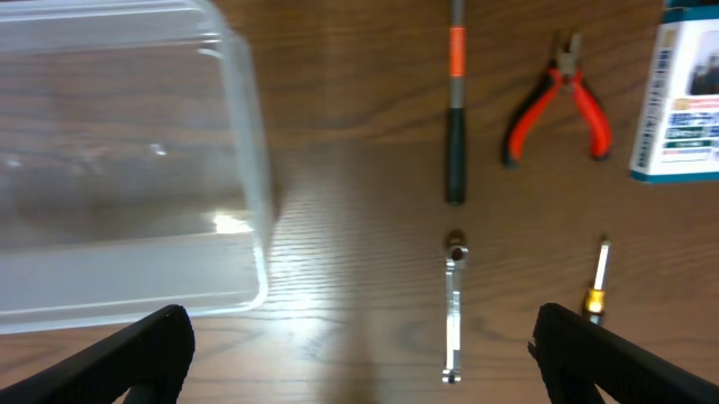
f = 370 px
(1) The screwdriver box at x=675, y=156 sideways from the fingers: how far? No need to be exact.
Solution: Right: 257 mm.
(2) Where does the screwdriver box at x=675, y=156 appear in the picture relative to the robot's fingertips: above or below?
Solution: Above.
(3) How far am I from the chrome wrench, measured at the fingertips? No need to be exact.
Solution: 250 mm.
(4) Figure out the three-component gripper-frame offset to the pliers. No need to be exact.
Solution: Right: 161 mm, up: 42 mm and forward: 228 mm.
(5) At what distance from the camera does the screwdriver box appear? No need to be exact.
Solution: 291 mm.
